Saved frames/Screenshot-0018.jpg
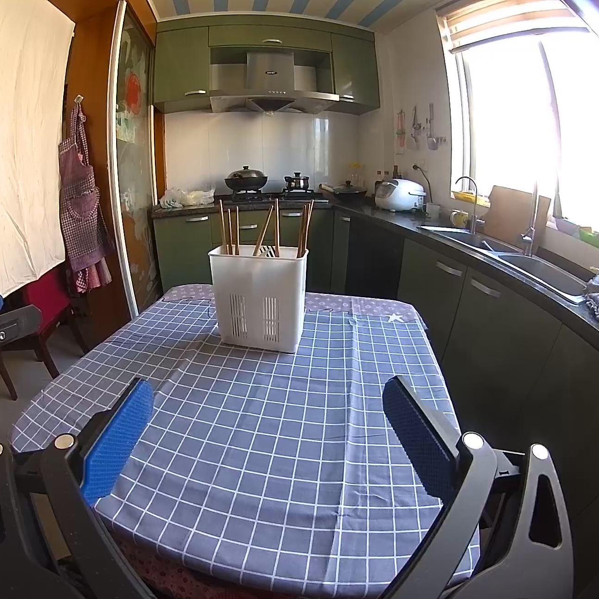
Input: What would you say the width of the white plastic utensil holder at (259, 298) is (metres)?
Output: About 0.140 metres
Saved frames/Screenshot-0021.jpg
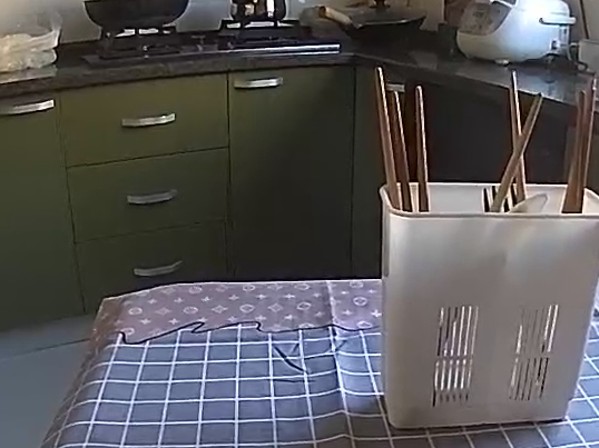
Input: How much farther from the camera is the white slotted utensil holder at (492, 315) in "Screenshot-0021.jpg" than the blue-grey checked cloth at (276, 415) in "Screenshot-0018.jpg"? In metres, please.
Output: 0.097 metres
